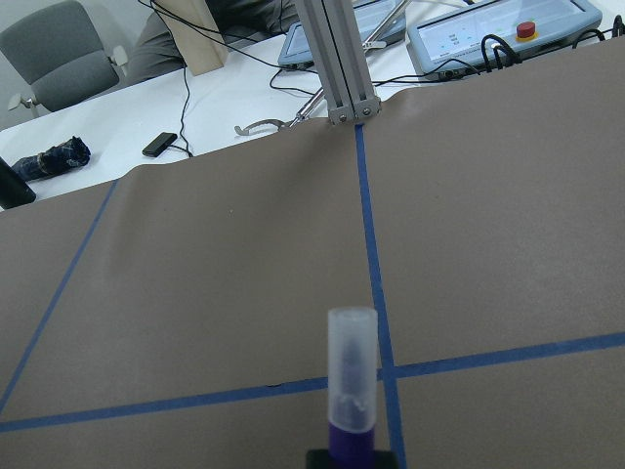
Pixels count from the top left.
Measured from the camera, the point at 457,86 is 59.3 cm away.
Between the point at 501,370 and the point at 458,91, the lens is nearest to the point at 501,370.
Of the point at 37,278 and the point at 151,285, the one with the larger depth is the point at 37,278.
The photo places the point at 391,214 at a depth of 47.1 cm.
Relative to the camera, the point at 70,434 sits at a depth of 40.8 cm.
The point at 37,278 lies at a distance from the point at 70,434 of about 27.1 cm.
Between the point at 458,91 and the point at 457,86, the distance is 1.2 cm.
